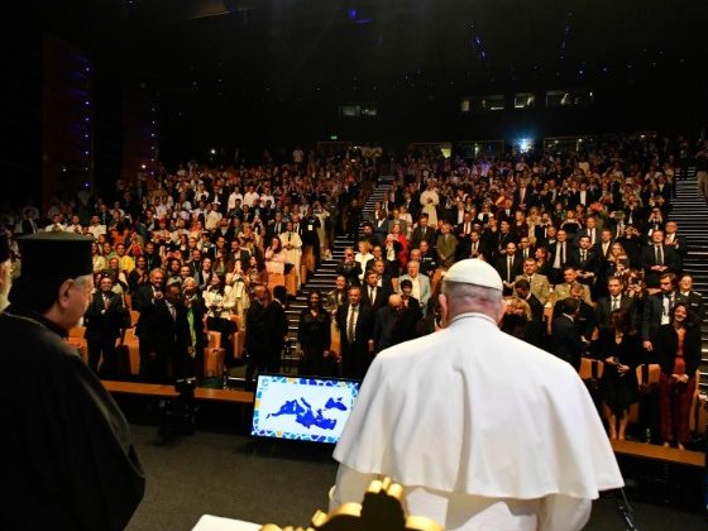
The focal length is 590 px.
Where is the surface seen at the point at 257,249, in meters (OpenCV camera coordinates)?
(-1.84, -0.30, 11.15)

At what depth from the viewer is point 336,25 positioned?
18.4m

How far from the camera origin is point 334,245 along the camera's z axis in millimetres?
13472

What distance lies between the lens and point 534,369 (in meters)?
1.82

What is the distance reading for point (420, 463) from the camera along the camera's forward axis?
1768mm

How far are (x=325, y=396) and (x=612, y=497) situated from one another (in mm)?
2580

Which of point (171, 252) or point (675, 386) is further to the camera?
point (171, 252)

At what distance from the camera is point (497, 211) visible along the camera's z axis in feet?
38.1

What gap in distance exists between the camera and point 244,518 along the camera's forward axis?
448 centimetres

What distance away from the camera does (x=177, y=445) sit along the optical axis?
6065 millimetres

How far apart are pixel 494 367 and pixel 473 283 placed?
284 millimetres

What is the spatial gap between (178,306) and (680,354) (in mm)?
5954

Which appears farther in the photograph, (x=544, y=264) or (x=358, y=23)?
(x=358, y=23)

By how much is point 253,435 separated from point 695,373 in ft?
15.5

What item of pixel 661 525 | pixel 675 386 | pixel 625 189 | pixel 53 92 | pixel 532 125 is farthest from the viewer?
pixel 532 125

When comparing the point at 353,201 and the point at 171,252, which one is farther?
the point at 353,201

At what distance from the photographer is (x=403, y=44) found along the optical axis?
21.3 m

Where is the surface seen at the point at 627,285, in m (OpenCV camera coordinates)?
(3.62, 0.26, 8.19)

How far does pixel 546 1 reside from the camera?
17.3 meters

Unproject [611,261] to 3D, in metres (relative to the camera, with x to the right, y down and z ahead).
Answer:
(3.83, -0.07, 9.18)

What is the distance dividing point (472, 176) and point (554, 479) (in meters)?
14.3

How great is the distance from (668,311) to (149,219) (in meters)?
11.4

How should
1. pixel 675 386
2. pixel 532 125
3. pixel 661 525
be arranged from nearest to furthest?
pixel 661 525 → pixel 675 386 → pixel 532 125
